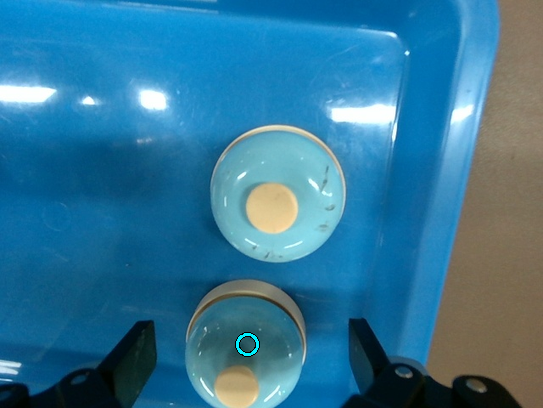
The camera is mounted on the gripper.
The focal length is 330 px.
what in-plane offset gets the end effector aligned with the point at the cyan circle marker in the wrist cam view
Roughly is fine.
left 1 mm and down 2 mm

